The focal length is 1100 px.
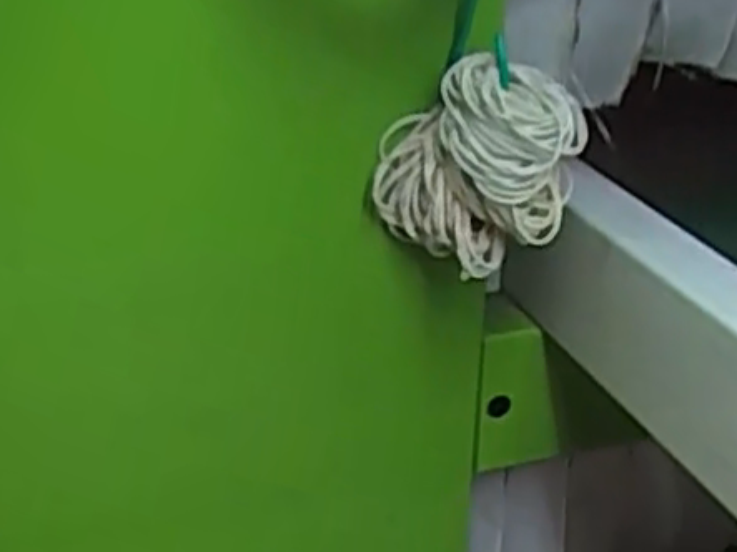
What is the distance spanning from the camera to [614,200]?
1.906ft

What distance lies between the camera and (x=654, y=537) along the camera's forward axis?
2.570 feet

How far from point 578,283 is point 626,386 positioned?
0.062 meters

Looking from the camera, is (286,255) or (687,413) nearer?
(687,413)

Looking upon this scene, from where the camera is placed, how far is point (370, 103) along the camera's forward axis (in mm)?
540

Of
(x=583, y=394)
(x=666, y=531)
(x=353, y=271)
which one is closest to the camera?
(x=583, y=394)

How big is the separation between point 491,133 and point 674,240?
113 millimetres

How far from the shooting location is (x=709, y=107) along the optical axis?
649 mm

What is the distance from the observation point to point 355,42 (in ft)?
1.633

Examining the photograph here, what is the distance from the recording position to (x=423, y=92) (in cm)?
51.2

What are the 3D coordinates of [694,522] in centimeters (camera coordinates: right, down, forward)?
(23.0, 17.5, 75.6)

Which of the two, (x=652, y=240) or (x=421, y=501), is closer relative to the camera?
(x=652, y=240)

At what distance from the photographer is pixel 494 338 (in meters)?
0.603

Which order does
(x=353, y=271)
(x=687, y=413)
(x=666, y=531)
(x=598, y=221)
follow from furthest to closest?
(x=666, y=531), (x=353, y=271), (x=598, y=221), (x=687, y=413)

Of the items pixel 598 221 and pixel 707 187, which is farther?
pixel 707 187

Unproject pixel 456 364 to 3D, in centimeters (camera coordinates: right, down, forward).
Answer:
(5.7, 5.7, 70.7)

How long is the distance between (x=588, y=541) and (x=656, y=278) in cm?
37.7

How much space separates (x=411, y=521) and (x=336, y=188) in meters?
0.287

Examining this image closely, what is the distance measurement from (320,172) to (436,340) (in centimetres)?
14.5

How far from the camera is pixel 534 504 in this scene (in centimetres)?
70.3

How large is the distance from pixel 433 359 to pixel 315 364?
86mm

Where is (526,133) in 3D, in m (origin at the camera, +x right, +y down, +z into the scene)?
(0.071, -0.063, 0.491)

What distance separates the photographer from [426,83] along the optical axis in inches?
19.87
